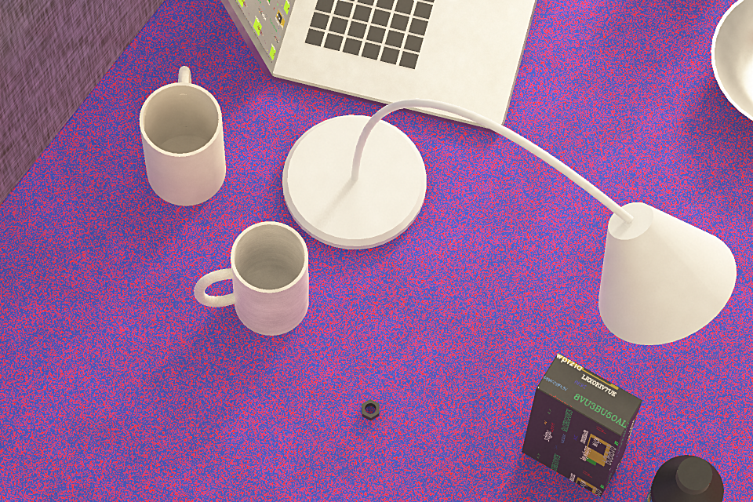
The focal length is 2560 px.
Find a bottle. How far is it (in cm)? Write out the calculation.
Pixel: (686, 481)
Endpoints: (653, 478), (721, 478)
Apparent size = 721 - 653 = 68 px
Actual size: about 5.9 cm
Distance from the camera = focal length * actual size / apparent size = 2560 * 5.9 / 68 = 222.1 cm
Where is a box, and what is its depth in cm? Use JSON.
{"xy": [580, 424], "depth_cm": 221.0}
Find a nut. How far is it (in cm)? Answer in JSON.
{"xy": [370, 404], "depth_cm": 236.4}
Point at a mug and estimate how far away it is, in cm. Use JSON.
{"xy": [183, 132], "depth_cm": 246.1}
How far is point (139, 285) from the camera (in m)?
2.410
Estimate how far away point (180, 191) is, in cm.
241.3
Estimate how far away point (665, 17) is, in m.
2.533
